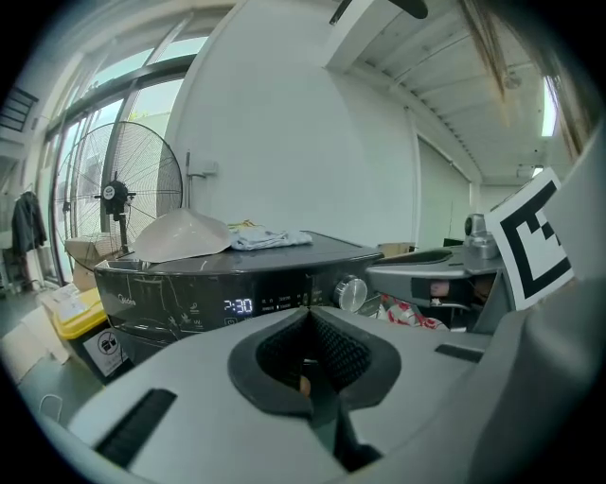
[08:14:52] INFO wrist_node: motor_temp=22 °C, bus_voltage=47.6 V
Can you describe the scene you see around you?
I'm in a bright room with white walls and tall windows on the left, where a large black fan stands. In front of my gripper is a dark Midea appliance with a lit display and a silver knob, and a cloth lies on top of it. A black and white marker board is on the right, and a bin with a yellow rim is on the floor to the left.
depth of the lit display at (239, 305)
Its depth is about 17.7 cm.
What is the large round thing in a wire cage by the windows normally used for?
Blowing air to cool the room
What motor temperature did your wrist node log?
22 °C
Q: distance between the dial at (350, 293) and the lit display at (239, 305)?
17.3 cm
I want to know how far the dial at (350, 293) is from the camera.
The dial at (350, 293) sits about 22.3 cm away.
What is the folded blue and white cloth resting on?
The top of the dark Midea appliance
